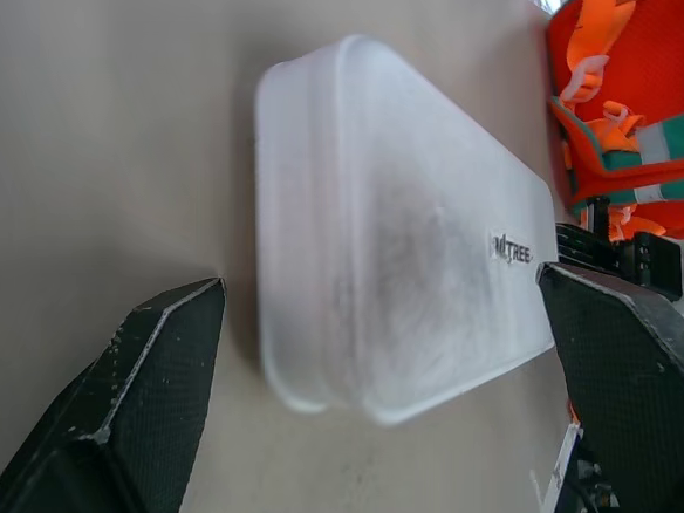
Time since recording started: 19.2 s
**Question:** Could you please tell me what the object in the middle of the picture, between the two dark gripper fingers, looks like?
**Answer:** It is a pale, whitish case with rounded corners and a small dark logo on it.

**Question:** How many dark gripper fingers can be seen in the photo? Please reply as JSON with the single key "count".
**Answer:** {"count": 2}

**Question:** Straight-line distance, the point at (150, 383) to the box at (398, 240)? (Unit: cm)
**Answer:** 5.6 cm.

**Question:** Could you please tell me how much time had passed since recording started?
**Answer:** 19.2 seconds had passed since recording started.

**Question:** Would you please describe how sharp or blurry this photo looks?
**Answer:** The photo looks rather soft and slightly blurry, with little fine detail.

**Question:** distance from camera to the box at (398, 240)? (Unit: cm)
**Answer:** 9.8 cm.

